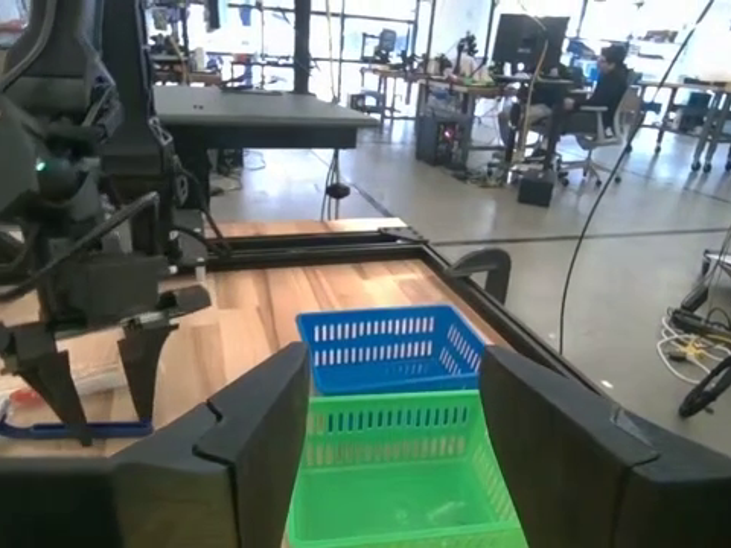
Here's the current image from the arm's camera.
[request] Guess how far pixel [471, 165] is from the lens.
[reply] Close to 4806 mm.
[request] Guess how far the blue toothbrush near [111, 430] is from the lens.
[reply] Close to 363 mm.
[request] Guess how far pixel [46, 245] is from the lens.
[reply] Close to 323 mm.
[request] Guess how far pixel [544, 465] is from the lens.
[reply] Close to 77 mm.
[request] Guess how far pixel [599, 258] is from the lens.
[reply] Close to 3126 mm.
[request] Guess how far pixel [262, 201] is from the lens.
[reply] Close to 3400 mm.
